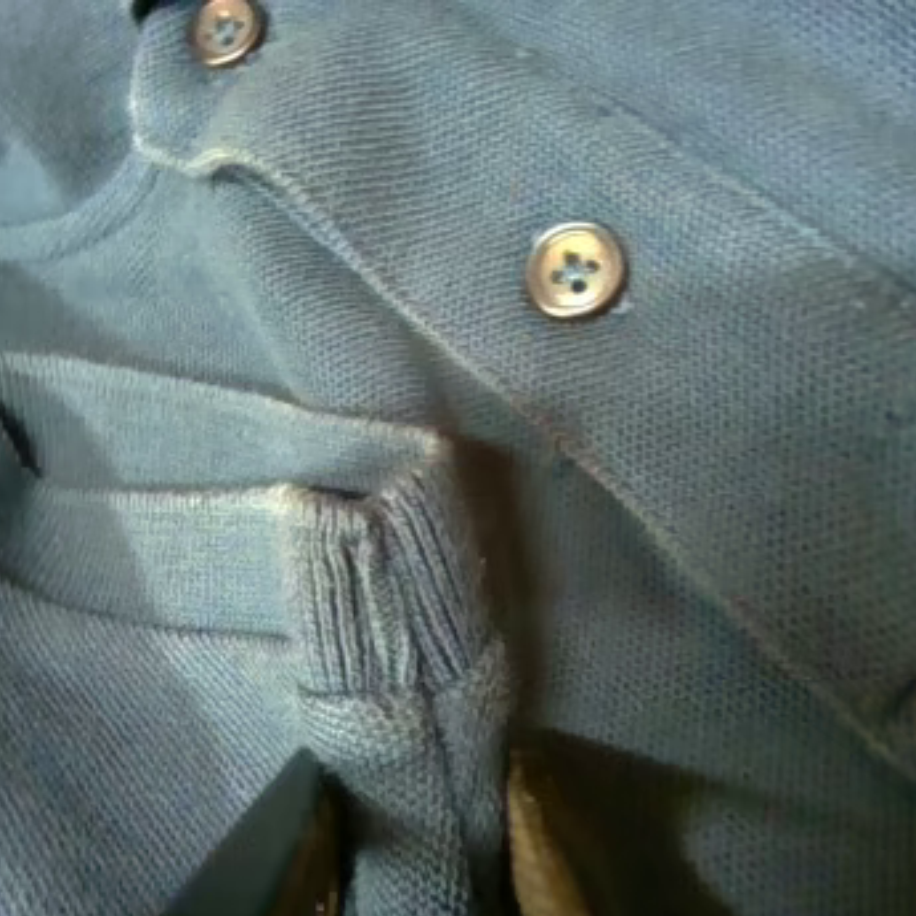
gripper translation to the shirt fabric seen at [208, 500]: 28 millimetres left / 20 millimetres up / 31 millimetres forward
